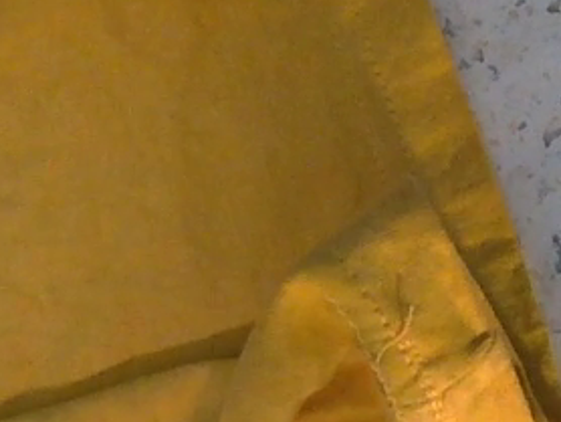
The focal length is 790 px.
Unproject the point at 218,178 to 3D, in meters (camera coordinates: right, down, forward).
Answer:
(-0.013, -0.007, 0.182)

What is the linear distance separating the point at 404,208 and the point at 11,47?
0.416ft

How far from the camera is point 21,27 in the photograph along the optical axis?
0.672ft

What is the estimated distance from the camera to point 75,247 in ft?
0.642

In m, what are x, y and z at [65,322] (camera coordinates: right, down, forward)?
(-0.051, 0.027, 0.195)

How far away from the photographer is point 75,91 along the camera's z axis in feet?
0.651

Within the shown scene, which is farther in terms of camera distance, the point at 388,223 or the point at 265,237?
the point at 265,237

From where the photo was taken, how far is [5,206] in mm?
205

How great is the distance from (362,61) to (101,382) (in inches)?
3.76

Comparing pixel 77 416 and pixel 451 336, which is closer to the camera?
pixel 451 336

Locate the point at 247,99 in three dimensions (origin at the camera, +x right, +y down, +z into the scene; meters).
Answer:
(-0.007, -0.024, 0.181)

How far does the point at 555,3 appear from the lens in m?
0.160

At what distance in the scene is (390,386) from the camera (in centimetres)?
11.9

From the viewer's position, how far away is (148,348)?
0.186m

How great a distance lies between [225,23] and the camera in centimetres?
18.4

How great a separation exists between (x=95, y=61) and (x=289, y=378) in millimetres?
101

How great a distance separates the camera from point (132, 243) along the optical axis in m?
0.190

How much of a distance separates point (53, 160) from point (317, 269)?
104 millimetres

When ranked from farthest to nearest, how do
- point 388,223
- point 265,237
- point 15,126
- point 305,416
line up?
point 15,126 > point 265,237 > point 305,416 > point 388,223

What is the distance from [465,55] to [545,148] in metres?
0.026

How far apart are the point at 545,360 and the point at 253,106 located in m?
0.084

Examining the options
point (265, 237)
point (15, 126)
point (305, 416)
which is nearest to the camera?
point (305, 416)
